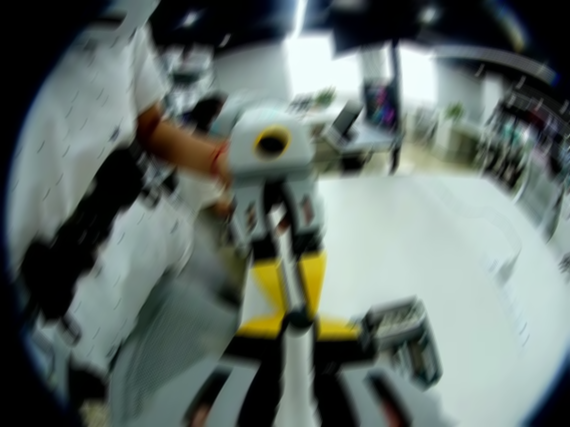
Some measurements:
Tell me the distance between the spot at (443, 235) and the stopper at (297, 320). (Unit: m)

approx. 0.461 meters

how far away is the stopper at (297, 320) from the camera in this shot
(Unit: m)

approx. 0.113 meters

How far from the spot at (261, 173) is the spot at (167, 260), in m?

approx. 0.181 meters

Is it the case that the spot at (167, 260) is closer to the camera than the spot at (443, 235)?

yes

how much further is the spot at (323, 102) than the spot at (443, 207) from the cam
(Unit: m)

approx. 2.108 meters

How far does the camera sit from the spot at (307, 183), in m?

approx. 0.179 meters

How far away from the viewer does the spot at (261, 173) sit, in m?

approx. 0.167 meters

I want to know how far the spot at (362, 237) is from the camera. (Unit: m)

approx. 0.411 meters

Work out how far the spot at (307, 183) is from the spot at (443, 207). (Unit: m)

approx. 0.523 meters

